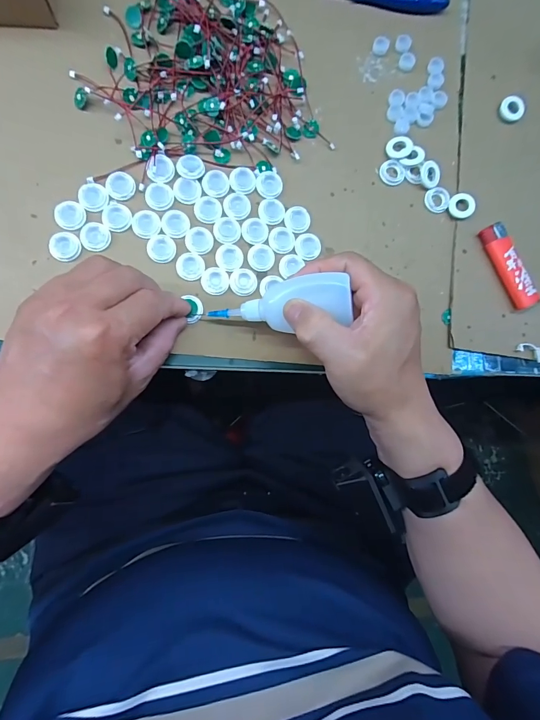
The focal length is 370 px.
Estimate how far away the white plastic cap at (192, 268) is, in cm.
30.3
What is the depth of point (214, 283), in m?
0.304
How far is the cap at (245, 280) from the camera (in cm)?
30.8
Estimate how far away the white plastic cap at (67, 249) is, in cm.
29.0
